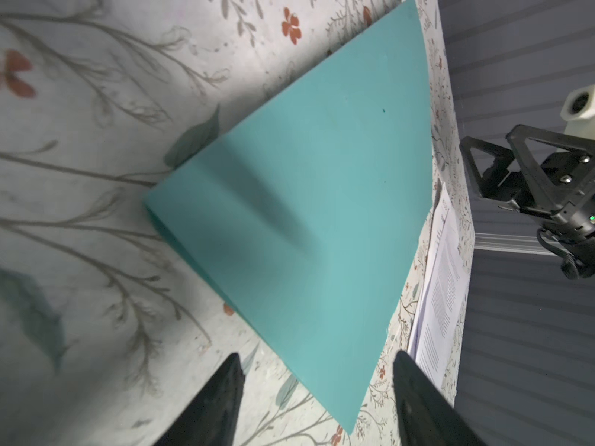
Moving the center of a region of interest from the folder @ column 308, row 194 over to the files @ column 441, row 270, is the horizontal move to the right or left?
right
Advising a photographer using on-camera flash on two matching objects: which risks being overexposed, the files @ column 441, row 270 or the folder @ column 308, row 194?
the folder
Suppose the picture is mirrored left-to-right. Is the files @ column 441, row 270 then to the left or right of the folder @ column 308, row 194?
left
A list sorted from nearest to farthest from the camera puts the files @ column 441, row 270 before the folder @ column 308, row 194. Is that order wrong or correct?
wrong
